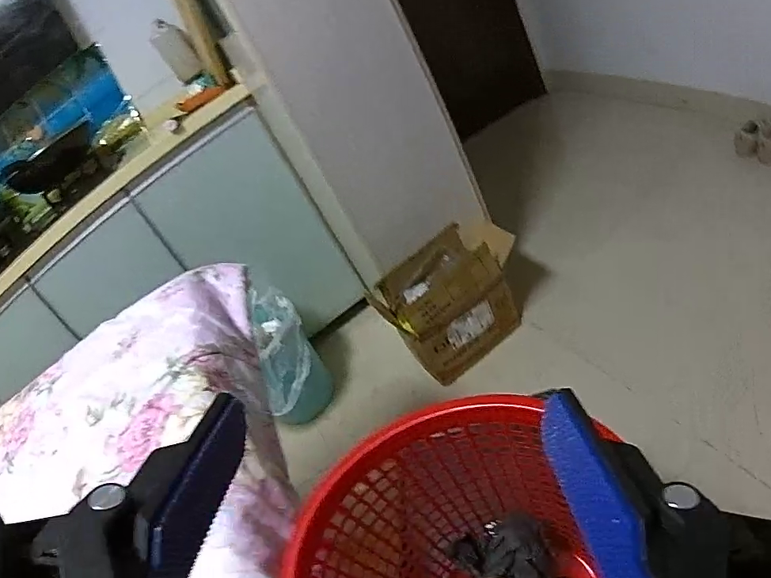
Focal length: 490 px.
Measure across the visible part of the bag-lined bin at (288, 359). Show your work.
Real size ≈ 34.9 cm
Edge pixels: (278, 289), (307, 422)
Size in the image = sqrt((307 - 278)^2 + (422 - 289)^2) = 136 px
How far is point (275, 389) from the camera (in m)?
1.15
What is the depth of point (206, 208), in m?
1.15
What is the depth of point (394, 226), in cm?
111.7
